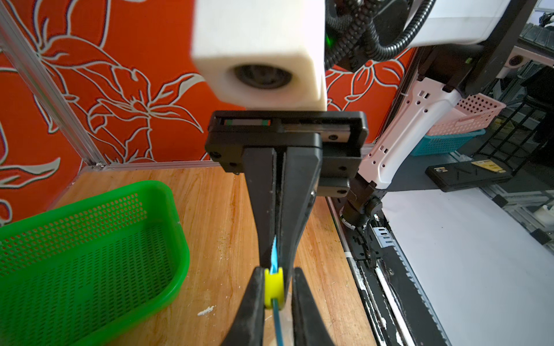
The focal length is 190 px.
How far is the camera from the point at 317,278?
0.402 m

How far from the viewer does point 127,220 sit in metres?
0.439

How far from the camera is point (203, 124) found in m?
0.629

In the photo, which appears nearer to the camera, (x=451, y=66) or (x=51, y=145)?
(x=451, y=66)

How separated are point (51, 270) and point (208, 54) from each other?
581mm

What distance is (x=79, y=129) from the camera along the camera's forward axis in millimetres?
576

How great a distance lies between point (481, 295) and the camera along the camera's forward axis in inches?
15.46

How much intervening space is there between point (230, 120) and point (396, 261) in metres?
0.478

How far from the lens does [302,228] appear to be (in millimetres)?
113

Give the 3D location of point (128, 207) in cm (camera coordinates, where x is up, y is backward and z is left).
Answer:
(-8.4, -42.9, 33.7)

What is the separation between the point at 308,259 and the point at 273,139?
0.376m

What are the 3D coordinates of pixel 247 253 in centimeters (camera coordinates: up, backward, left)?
(-17.9, -43.1, 7.2)

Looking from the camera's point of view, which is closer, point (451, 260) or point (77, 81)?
point (451, 260)

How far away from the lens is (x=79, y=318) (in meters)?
0.329

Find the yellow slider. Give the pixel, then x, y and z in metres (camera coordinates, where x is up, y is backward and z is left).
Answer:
(273,287), at (-0.053, -0.092, 0.003)

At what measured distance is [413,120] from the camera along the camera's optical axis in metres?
0.336

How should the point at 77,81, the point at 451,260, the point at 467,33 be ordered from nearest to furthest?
the point at 467,33 → the point at 451,260 → the point at 77,81

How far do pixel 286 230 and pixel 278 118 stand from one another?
0.066 m
